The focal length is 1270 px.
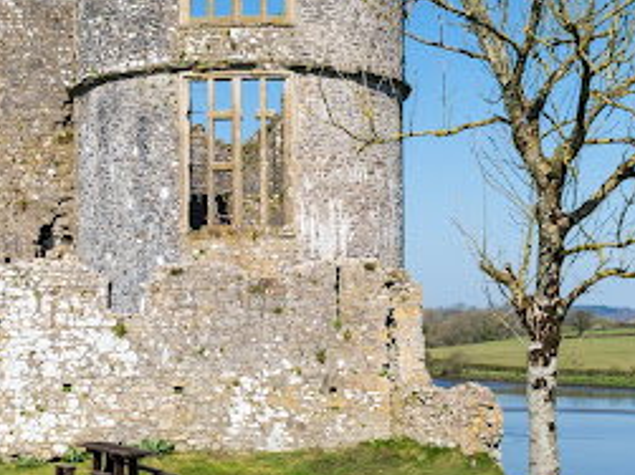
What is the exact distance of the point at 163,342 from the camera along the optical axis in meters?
22.8

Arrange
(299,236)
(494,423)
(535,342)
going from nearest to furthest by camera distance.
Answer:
(535,342) → (494,423) → (299,236)

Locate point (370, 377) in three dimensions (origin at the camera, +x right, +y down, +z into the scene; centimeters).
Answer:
(93, 250, 2280)

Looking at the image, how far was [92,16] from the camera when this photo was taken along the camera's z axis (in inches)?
1066

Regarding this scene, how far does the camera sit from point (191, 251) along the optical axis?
25.4 metres

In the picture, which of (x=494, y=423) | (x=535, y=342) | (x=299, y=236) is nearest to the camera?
(x=535, y=342)

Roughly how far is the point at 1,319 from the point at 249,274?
15.0 feet

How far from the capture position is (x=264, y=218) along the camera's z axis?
2578 centimetres

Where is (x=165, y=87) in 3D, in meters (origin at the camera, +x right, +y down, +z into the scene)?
(-3.11, -3.08, 25.77)

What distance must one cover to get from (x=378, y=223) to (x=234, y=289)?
508cm

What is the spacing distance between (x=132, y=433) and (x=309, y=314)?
3.83m

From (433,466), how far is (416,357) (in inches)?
86.4

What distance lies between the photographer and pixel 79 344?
22725 millimetres

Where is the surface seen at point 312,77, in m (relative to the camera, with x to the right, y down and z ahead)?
(-0.12, -3.28, 25.88)

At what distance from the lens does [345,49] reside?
26276 mm

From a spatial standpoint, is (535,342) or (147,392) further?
(147,392)

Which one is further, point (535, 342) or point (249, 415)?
point (249, 415)

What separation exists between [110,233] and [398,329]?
6985 millimetres

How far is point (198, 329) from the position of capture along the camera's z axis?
22.9 metres

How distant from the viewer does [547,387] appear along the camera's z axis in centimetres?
1230

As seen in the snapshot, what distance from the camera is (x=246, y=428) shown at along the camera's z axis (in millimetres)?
22652

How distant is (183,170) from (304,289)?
4368mm
